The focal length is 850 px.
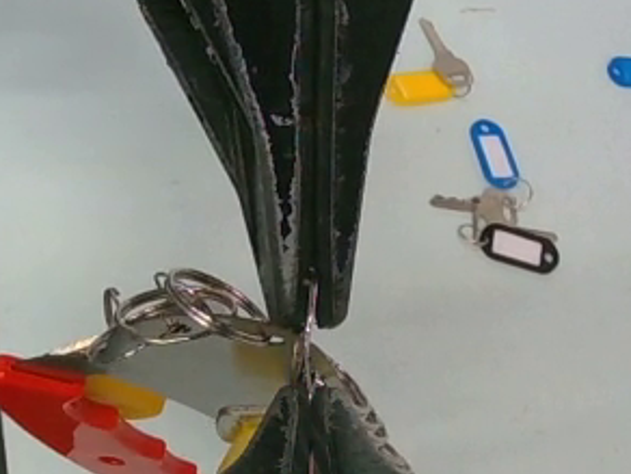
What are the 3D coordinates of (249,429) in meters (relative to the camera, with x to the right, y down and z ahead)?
(-0.014, 0.040, 0.175)

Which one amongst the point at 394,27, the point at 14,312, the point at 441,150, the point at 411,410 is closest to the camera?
the point at 394,27

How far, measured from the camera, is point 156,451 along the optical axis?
20.1 cm

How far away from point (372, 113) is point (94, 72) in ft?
1.141

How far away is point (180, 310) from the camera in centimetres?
16.2

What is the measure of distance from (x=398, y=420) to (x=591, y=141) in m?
0.233

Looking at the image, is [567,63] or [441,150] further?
[567,63]

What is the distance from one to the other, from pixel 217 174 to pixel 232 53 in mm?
317

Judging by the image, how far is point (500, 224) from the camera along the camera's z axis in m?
0.483

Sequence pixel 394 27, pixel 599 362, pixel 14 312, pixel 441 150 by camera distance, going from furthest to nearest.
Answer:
pixel 441 150
pixel 599 362
pixel 14 312
pixel 394 27

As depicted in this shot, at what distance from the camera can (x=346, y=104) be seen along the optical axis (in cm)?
14.0

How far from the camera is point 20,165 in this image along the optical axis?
0.424 meters

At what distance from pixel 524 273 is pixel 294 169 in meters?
0.352

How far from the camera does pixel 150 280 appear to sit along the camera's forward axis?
414 millimetres

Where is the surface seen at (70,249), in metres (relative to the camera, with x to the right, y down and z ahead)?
(-0.119, 0.007, 0.410)

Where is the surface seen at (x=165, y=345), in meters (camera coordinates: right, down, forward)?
(-0.029, 0.021, 0.165)

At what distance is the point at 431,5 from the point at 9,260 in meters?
0.308

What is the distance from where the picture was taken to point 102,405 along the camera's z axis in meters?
0.184

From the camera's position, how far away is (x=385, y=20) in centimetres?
13.5

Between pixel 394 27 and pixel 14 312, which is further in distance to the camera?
pixel 14 312

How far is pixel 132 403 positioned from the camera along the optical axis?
7.13 inches

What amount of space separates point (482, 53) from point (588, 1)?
0.107 m

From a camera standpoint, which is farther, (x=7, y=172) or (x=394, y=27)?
(x=7, y=172)
